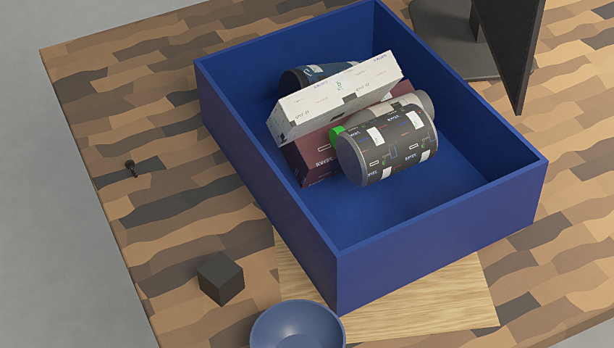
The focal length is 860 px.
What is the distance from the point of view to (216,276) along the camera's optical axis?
3.436 ft

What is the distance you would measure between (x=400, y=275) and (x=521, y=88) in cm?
30.5

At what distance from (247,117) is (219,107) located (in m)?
0.123

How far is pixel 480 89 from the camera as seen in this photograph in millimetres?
1329

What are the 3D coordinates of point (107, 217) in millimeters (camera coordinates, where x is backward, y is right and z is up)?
(-1172, -271, -59)

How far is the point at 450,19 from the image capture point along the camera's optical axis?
1.436 metres

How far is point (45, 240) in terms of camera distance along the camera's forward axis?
2.348 meters

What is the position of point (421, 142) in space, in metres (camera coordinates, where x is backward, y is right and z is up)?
(-1.059, 0.140, 0.039)

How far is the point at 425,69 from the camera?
1232 mm

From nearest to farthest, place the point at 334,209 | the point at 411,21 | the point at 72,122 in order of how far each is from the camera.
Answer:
the point at 334,209, the point at 72,122, the point at 411,21

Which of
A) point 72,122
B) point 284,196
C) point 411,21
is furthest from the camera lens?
point 411,21

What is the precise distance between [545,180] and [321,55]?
1.247ft

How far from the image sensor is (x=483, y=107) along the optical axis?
3.714 ft

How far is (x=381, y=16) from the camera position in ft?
4.236

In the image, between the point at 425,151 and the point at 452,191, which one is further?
the point at 452,191

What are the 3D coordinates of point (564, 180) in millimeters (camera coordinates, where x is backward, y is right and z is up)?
(-1196, 357, -9)

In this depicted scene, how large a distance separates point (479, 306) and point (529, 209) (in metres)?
0.149

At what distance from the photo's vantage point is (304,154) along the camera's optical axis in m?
1.136

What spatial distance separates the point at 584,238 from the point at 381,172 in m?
0.294

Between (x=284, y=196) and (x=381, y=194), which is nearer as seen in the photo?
(x=284, y=196)

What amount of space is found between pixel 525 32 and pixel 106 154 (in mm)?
608

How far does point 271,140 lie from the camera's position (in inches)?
49.55

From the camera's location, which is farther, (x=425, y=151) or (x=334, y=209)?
(x=334, y=209)
